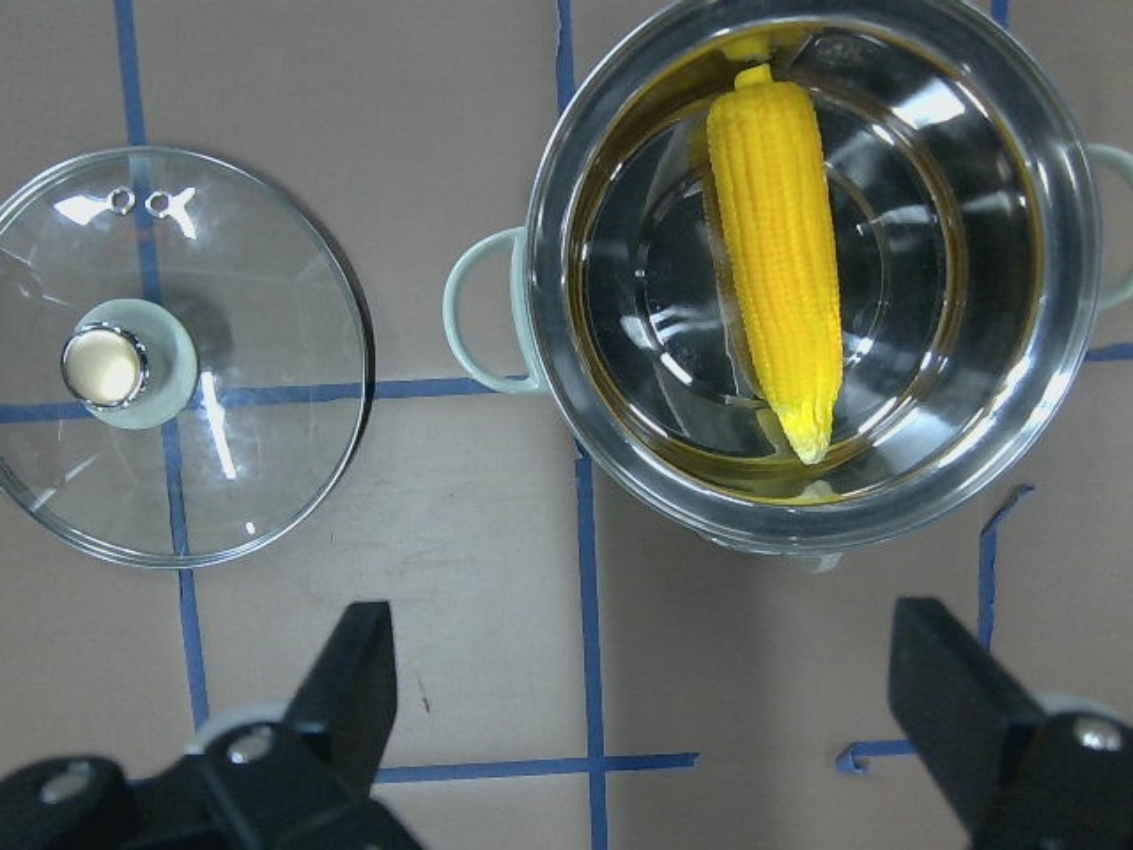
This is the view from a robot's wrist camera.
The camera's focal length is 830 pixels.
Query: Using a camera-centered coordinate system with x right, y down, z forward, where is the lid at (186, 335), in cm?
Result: (-20.9, -4.6, 43.8)
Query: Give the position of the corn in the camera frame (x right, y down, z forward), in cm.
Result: (8.2, -12.3, 37.0)
